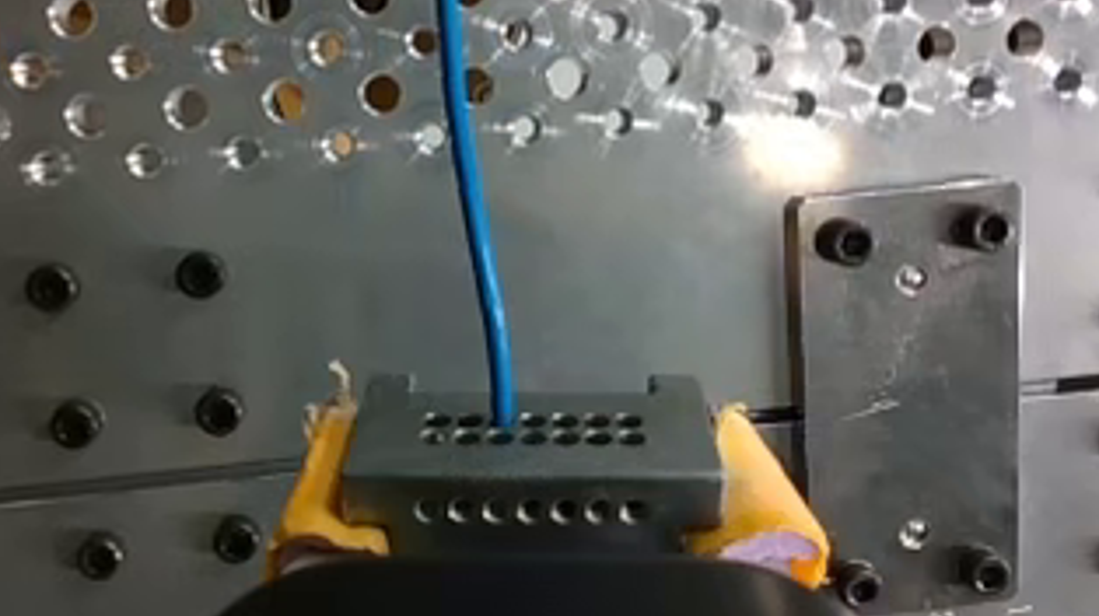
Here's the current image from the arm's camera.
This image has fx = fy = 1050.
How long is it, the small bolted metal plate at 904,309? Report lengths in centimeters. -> 10 centimetres.
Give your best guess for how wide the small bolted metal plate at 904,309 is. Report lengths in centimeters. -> 5 centimetres.
